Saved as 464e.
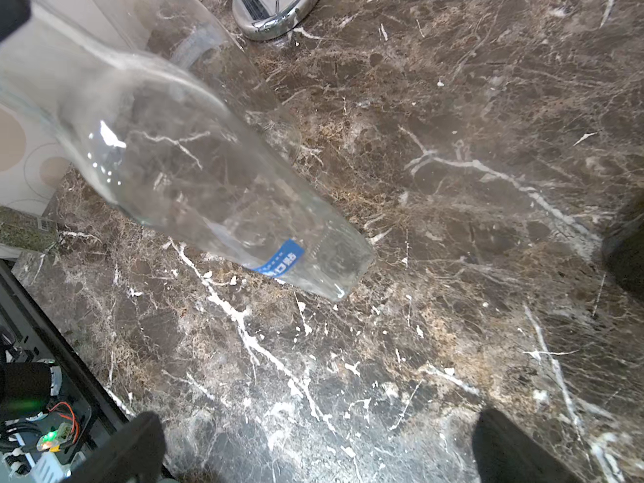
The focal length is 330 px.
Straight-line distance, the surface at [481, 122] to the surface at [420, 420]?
25.4 centimetres
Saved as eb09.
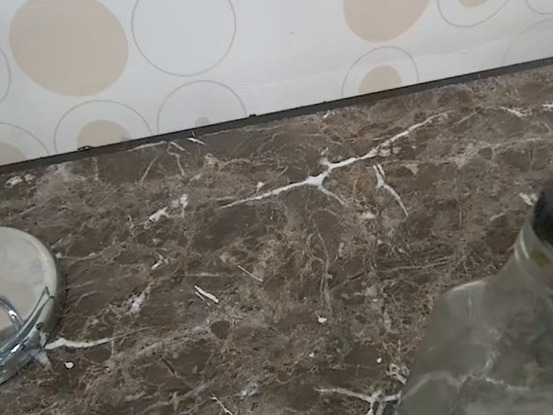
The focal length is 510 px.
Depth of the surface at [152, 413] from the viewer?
39.0 centimetres
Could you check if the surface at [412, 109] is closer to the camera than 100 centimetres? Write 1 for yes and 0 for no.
1
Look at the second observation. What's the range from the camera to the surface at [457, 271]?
45.2 centimetres
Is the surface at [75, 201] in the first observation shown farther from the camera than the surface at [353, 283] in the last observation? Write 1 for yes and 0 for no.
1
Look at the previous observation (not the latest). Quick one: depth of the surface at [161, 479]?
33.2 centimetres
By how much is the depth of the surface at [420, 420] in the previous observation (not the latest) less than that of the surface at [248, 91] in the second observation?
33.5 centimetres
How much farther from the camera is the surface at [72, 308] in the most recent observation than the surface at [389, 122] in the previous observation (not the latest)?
9.7 centimetres
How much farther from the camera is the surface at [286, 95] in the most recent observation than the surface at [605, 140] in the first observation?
34.7 centimetres
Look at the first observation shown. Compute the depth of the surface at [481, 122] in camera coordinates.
31.2 centimetres
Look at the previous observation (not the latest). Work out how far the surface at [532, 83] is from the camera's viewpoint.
30.3 centimetres
